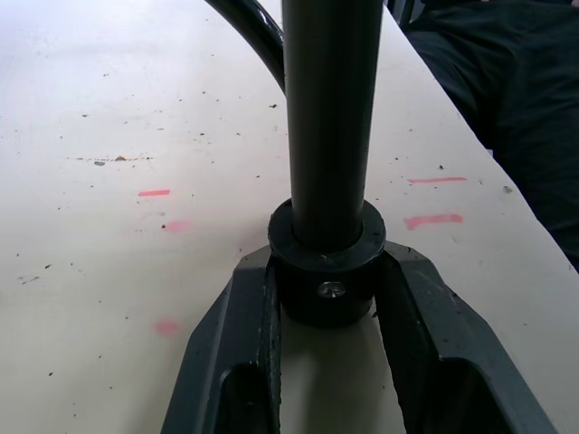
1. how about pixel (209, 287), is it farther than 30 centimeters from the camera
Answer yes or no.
No
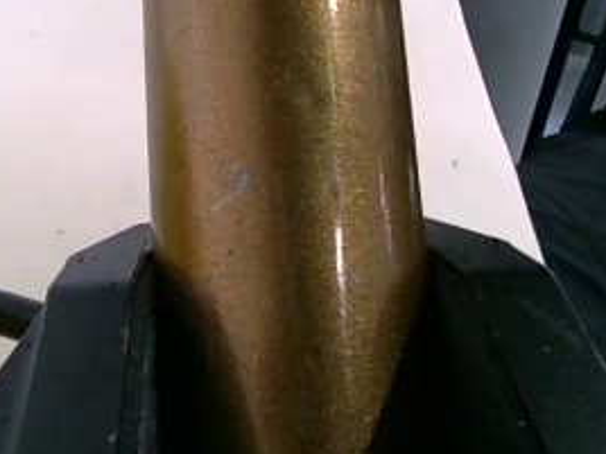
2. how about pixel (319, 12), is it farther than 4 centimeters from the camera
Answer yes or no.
Yes
